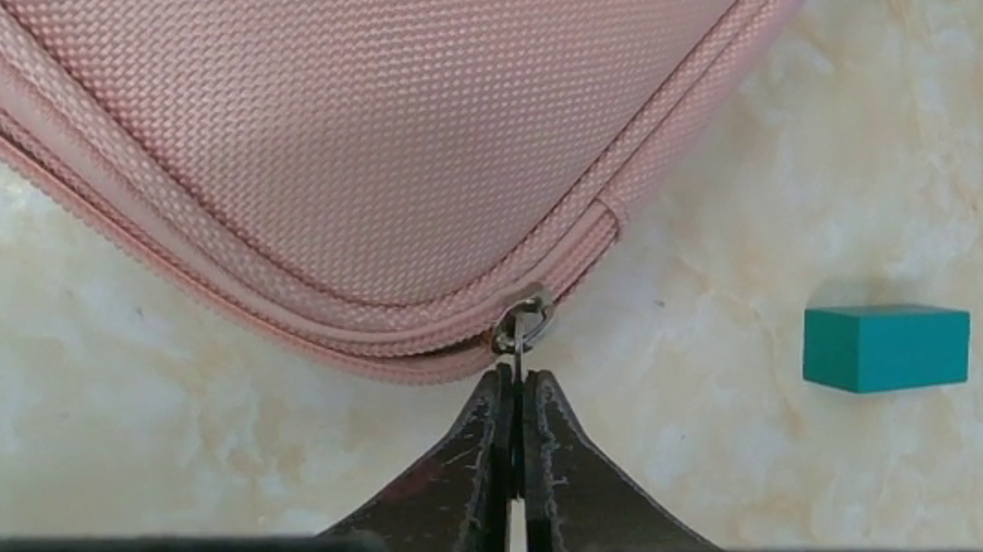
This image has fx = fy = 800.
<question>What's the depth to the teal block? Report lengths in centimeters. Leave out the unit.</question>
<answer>25.2</answer>
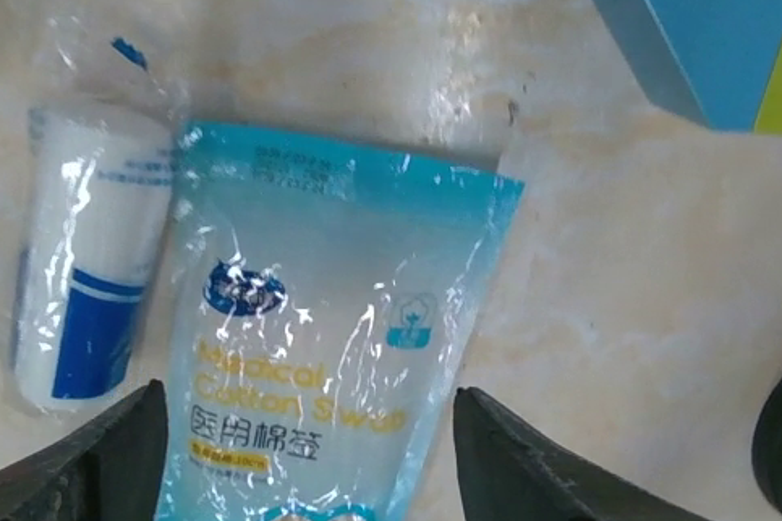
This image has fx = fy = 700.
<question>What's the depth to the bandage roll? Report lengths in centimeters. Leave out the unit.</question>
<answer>17.6</answer>
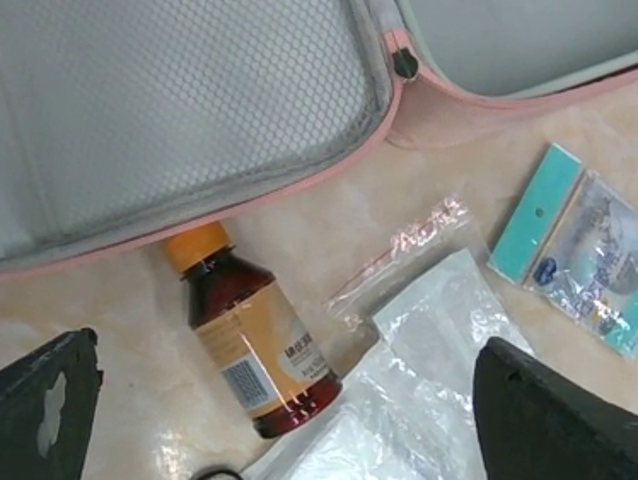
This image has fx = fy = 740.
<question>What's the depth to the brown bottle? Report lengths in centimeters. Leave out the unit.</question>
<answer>31.6</answer>
